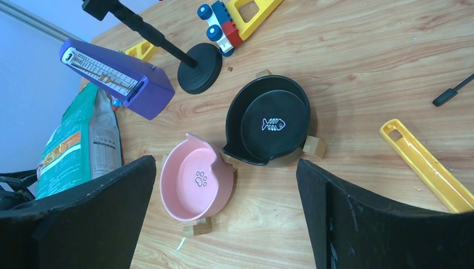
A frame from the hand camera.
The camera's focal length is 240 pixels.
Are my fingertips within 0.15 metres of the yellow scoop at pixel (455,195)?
no
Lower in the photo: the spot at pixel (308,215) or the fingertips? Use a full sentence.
In the photo, the spot at pixel (308,215) appears lower than the fingertips.
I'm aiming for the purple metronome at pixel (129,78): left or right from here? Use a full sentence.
Compared with the jaws, the purple metronome at pixel (129,78) is off to the left.
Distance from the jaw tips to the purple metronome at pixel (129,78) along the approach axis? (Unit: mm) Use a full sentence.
Depth-wise, along the approach, the purple metronome at pixel (129,78) lies in front of the fingers by 302 millimetres.
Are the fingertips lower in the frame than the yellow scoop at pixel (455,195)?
No.
